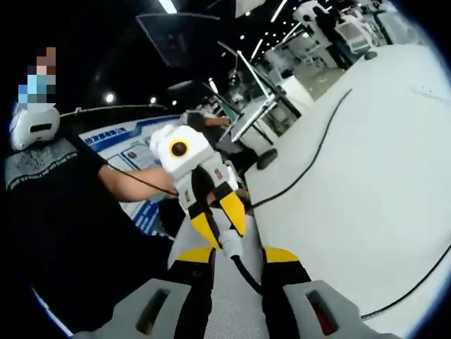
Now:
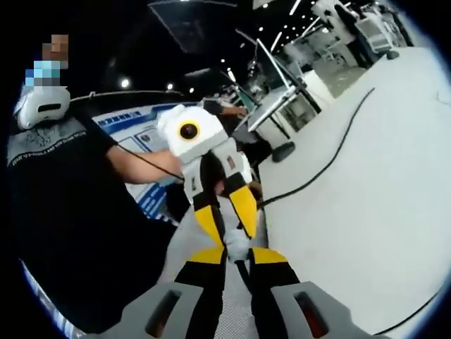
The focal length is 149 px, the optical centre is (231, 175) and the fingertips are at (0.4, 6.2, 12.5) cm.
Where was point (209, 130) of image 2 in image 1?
[197, 146]
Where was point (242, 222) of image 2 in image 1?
[233, 223]
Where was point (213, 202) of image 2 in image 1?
[206, 210]
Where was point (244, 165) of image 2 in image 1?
[231, 175]
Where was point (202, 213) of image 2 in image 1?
[198, 220]
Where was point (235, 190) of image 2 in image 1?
[223, 197]
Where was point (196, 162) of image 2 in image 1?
[187, 176]
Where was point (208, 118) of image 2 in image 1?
[196, 135]
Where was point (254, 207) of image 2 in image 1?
[242, 210]
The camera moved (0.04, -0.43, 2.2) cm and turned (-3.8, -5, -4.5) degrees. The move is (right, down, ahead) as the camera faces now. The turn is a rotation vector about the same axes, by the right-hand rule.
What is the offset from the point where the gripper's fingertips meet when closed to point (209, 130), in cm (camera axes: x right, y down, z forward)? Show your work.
Match in image 1: (197, 146)
Lens distortion: small
With the camera's turn undone = (197, 146) rotated by (3.8, 5, 4.5) degrees = (213, 134)
Disparity in x = 213 − 209 = 4 px, too small to triangulate
Depth by eye ≈ 17.9 cm
Right of the camera ≈ -2.8 cm
Down from the camera ≈ -5.6 cm
From the fingertips = (right, down, depth) − fingertips = (-2.8, -5.6, 17.9) − (0.4, 6.2, 12.5) = (-3.2, -11.8, 5.4) cm
Would closing now pinch that exact spot? no
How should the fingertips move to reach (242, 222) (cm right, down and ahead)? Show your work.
Match in image 1: (233, 223)
Lens distortion: small
With the camera's turn undone = (233, 223) rotated by (3.8, 5, 4.5) degrees = (243, 213)
Disparity in y = 213 − 222 = -9 px, too small to triangulate
Depth by eye ≈ 13.7 cm
Right of the camera = (x − centre x) × depth / focal length = (242 − 231) × 13.7 / 149 = 1.0 cm
Down from the camera = (y − centre y) × depth / focal length = (222 − 175) × 13.7 / 149 = 4.3 cm
From the fingertips = (right, down, depth) − fingertips = (1.0, 4.3, 13.7) − (0.4, 6.2, 12.5) = (0.6, -1.9, 1.2) cm
Would closing now pinch that exact spot? maybe
